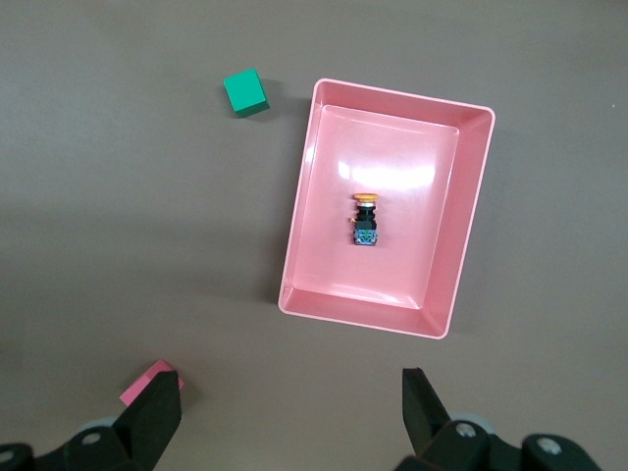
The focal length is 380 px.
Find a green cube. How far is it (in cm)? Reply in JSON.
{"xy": [245, 90], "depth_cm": 53.8}
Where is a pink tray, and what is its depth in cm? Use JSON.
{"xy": [413, 149], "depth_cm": 59.1}
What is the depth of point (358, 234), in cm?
58.1
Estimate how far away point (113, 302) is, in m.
0.634
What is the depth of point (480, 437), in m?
0.101
